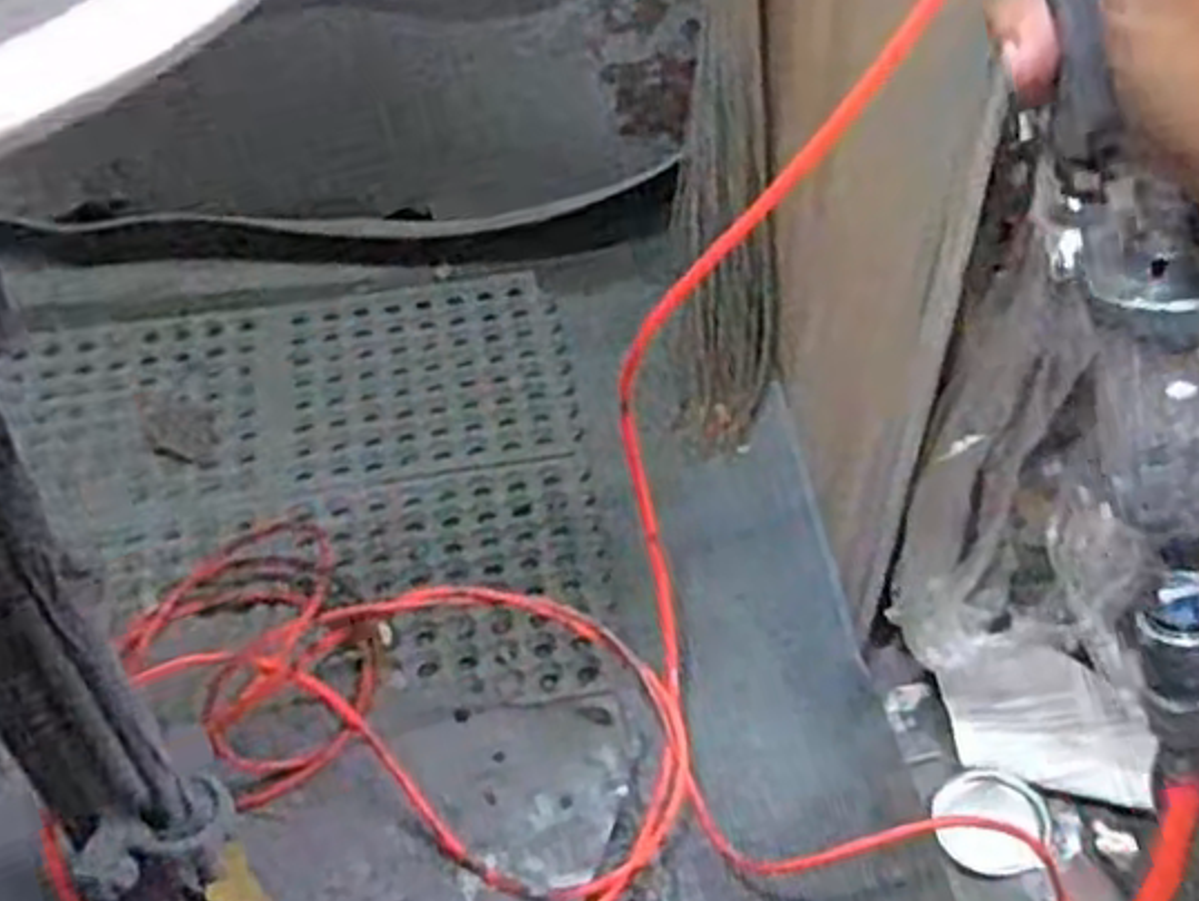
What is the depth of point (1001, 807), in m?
1.058
